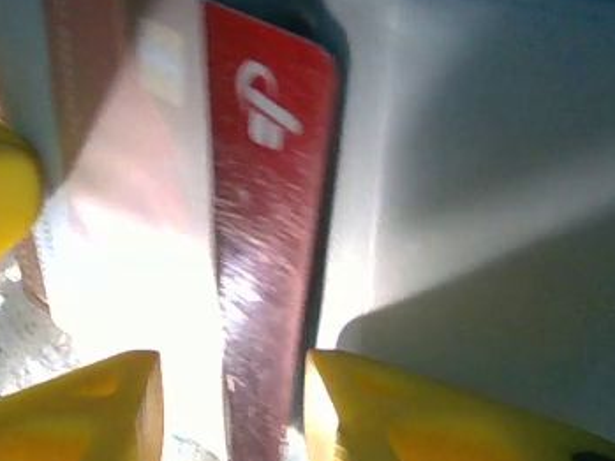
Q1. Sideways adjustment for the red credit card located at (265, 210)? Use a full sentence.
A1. To be in line with the red credit card located at (265, 210), the fingertips should slide 0.2 inches to the right.

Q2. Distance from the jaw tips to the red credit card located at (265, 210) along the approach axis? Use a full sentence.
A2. The axial distance from the jaws to the red credit card located at (265, 210) is 0.5 inches.

